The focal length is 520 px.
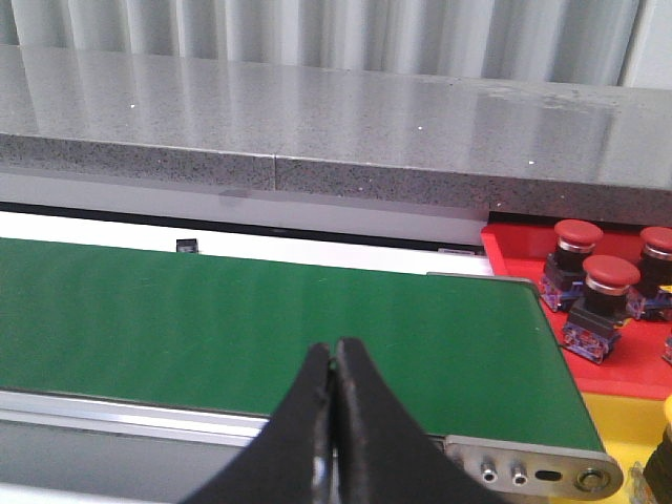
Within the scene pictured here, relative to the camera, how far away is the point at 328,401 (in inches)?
3.43

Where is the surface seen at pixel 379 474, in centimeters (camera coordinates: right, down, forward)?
(0.6, 3.0, 6.6)

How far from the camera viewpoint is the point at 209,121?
0.63m

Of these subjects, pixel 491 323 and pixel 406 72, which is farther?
pixel 406 72

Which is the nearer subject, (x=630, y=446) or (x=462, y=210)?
(x=630, y=446)

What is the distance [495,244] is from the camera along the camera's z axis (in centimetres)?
50.8

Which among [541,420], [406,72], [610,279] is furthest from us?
[406,72]

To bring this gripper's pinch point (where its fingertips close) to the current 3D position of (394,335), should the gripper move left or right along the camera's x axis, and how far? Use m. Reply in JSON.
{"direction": "right", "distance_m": 0.034}

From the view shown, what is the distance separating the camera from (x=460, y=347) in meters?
0.30

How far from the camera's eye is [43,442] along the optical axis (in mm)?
272

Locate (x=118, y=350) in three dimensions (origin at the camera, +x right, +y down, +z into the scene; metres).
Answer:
(-0.119, 0.061, 0.290)

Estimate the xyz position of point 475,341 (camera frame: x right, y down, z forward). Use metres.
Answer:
(0.085, 0.061, 0.309)

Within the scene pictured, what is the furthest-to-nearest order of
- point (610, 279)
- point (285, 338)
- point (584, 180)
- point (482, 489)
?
point (584, 180), point (610, 279), point (285, 338), point (482, 489)

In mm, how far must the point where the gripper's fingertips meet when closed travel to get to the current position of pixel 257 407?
153

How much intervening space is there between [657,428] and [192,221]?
469 millimetres

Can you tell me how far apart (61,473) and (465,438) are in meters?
0.22

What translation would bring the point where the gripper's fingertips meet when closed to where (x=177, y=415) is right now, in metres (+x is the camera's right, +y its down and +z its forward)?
(-0.078, 0.054, 0.137)

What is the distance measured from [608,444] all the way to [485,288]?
0.12 m

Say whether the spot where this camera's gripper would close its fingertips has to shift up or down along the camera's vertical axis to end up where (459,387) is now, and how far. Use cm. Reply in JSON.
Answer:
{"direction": "down", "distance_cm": 4.6}

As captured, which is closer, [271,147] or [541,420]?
[541,420]

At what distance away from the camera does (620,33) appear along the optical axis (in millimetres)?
972

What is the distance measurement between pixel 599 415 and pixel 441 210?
0.25 meters

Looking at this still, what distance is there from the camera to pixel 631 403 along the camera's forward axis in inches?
12.84

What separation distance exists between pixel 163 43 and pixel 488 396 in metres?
1.09

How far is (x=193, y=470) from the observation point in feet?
0.89

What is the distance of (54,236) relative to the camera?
1.827ft
